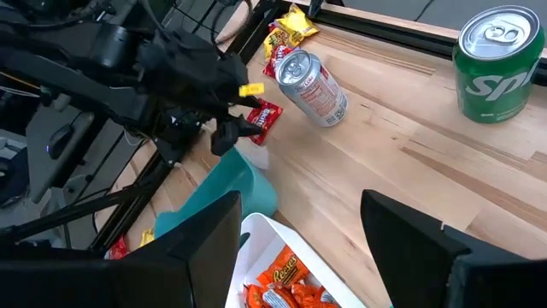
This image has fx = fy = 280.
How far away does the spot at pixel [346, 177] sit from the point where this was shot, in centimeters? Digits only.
40.1
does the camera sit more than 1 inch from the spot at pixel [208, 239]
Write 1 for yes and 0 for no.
1
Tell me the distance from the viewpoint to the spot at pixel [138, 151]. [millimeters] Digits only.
766
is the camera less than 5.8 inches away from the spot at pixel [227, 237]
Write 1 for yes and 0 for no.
1
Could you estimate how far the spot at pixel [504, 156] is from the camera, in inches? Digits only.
12.0
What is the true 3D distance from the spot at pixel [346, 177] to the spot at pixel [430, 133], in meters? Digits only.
0.124
